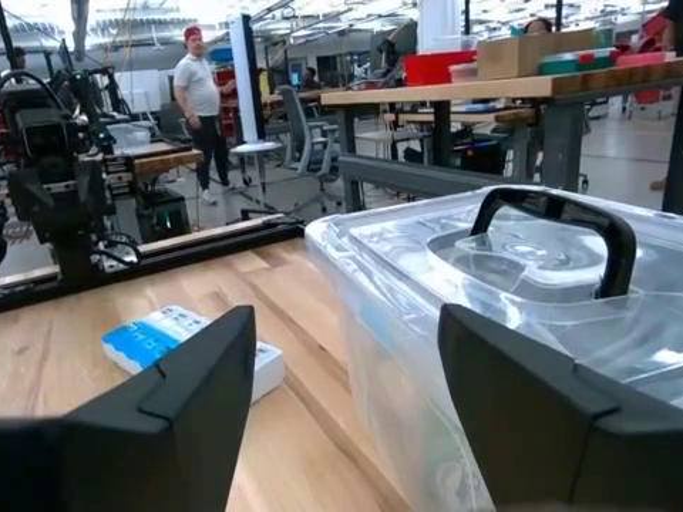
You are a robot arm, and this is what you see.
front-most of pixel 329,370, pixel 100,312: Pixel 329,370
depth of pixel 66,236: 64 cm
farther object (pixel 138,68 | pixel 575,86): Pixel 138,68
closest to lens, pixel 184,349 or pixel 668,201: Pixel 184,349
